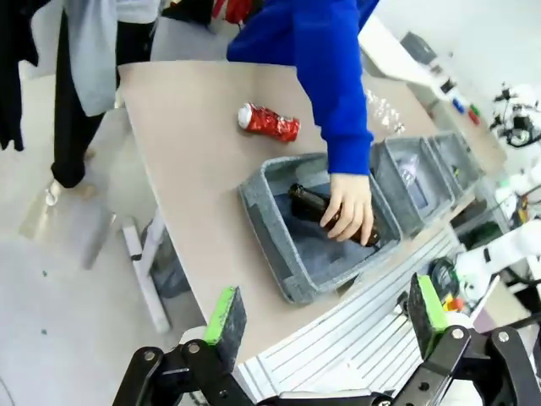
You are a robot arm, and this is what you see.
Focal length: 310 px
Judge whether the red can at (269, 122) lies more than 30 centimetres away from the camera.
Yep
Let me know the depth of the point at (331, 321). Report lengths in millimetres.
That's 676 millimetres.
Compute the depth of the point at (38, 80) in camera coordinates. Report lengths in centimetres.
About 129.2 centimetres.
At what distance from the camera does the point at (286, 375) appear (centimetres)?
The camera is 56.5 centimetres from the point at (286, 375).
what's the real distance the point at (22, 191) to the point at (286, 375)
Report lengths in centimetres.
Around 132.3 centimetres, point to point.
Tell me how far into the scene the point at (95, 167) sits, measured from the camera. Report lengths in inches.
It's about 51.4 inches away.
